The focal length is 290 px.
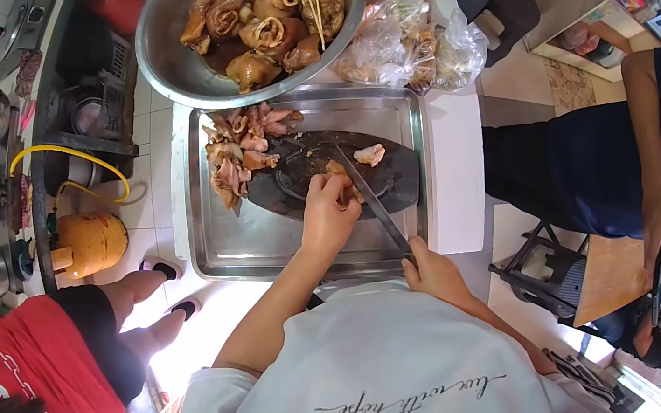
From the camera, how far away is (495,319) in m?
0.330

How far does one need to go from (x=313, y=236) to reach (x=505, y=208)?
1.298 metres

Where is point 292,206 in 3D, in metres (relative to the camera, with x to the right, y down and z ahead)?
(-0.064, 0.000, 0.478)

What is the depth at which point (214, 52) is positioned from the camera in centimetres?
47.5

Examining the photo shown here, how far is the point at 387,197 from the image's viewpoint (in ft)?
1.585

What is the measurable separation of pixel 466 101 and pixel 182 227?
59.1cm

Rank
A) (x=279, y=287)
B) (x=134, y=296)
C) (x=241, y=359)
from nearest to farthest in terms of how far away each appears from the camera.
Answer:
(x=241, y=359) < (x=279, y=287) < (x=134, y=296)

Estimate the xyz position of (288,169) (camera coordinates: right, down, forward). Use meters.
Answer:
(-0.070, -0.063, 0.477)

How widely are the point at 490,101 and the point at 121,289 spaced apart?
188.3cm

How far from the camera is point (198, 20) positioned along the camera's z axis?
1.347ft

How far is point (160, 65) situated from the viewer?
423 millimetres

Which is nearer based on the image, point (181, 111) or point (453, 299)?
point (453, 299)

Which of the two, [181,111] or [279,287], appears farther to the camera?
[181,111]

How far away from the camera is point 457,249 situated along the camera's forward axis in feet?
1.637

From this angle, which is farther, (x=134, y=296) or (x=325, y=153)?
(x=134, y=296)

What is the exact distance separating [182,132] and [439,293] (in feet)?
1.685

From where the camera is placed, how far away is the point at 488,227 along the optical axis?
4.333ft

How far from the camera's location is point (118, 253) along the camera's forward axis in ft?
3.796

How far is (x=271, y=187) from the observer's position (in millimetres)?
479

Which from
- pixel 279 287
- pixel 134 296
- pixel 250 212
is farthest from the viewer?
pixel 134 296

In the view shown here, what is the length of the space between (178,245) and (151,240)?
95.2cm

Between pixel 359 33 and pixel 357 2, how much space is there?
0.179 feet

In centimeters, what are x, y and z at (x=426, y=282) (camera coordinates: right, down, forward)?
(13.0, 10.2, 36.0)
